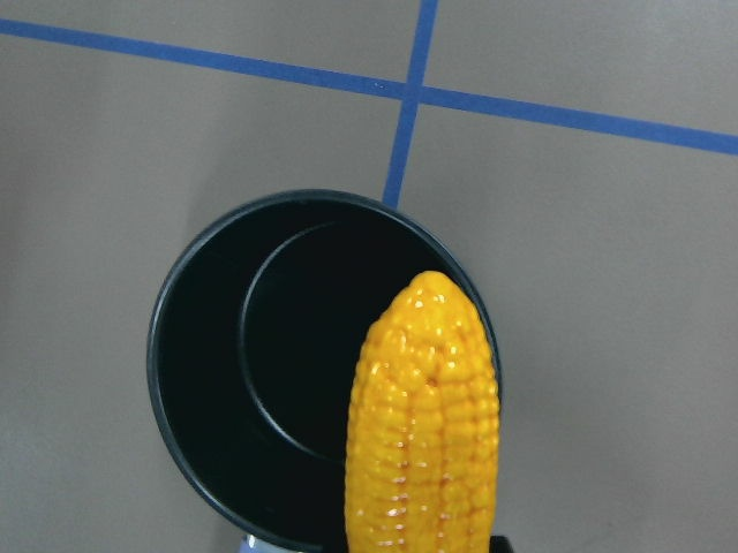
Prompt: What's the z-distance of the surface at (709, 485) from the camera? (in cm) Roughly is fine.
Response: 30 cm

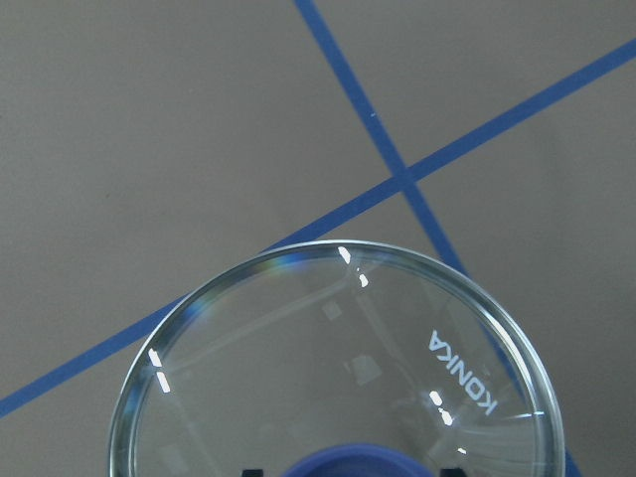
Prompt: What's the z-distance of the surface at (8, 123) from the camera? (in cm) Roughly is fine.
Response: 29 cm

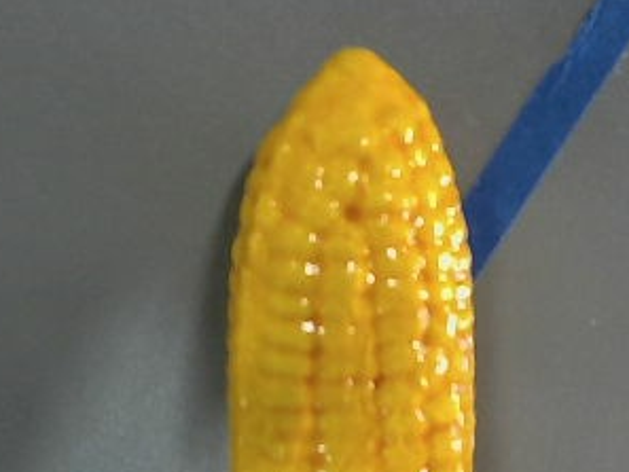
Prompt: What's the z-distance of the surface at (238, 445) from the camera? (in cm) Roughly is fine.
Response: 15 cm

